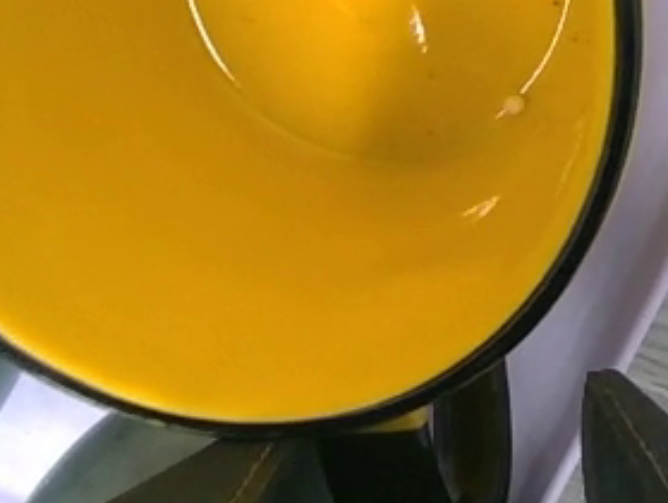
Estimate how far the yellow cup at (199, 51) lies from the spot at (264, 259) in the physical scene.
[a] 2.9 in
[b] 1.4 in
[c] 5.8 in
b
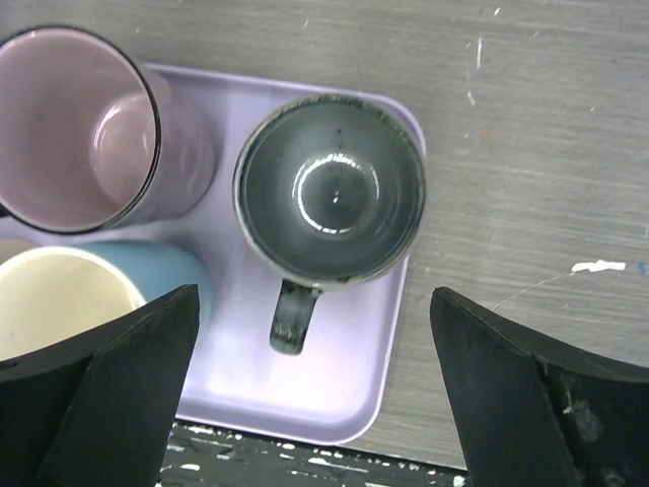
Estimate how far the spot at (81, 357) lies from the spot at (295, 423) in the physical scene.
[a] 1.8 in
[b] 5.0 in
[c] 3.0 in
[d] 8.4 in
d
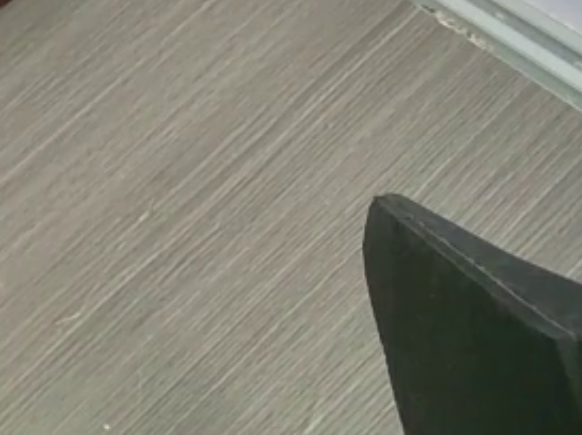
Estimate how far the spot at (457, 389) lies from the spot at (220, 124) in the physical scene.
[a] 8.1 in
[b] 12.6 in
b
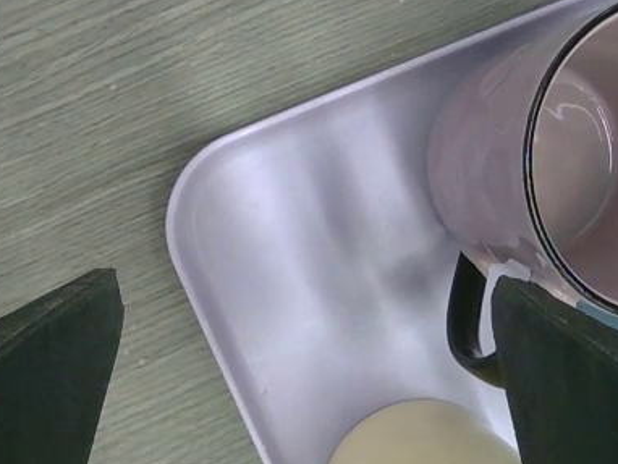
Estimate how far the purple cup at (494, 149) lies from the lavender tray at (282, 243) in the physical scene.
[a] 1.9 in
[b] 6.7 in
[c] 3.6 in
c
